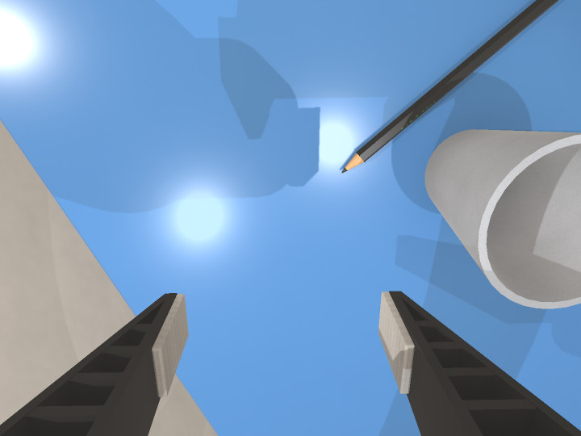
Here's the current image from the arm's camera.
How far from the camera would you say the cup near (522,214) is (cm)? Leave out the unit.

20.6

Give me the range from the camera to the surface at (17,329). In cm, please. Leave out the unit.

52.9

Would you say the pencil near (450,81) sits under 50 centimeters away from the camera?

yes

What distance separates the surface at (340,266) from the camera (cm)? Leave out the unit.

23.9

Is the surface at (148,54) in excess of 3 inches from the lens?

yes

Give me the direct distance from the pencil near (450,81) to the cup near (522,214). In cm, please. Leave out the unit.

7.5

